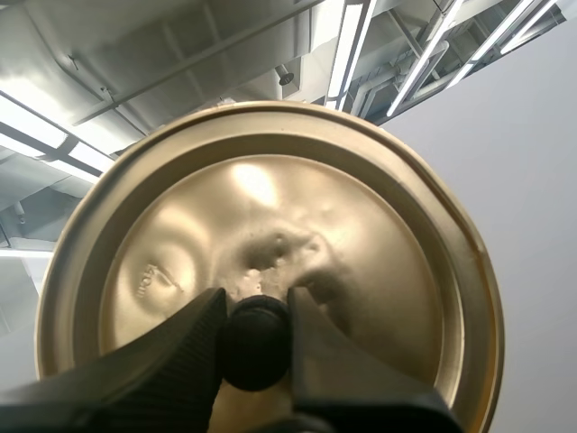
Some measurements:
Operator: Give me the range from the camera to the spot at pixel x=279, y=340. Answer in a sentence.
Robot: That's 0.12 metres.
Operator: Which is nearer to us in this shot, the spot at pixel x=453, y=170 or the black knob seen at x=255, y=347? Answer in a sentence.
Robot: The black knob seen at x=255, y=347 sits closer.
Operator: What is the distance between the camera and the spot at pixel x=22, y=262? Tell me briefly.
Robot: Roughly 1.97 metres from the viewpoint.
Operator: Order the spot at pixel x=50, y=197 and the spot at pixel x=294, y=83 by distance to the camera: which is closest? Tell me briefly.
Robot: the spot at pixel x=294, y=83
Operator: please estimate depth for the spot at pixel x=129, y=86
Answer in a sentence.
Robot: The spot at pixel x=129, y=86 sits about 1.23 metres away.
